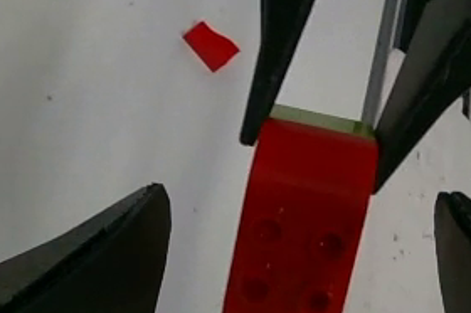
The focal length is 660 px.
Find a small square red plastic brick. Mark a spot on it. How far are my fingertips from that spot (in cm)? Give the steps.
Where the fingertips would meet: at (299, 202), depth ~ 14.9 cm
Small square red plastic brick: at (214, 47), depth ~ 43.4 cm
Ahead = object depth - fingertip depth = 43.4 - 14.9 = 28.5 cm
Right of the fingertips ~ -6.7 cm
Down from the fingertips ~ -6.7 cm
Straight-line distance = sqrt(ahead**2 + right**2 + down**2) = sqrt(28.5**2 + (-6.7)**2 + (-6.7)**2) = 30.0 cm
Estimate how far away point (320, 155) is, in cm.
17.1
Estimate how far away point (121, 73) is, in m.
0.398
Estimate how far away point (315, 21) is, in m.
0.518
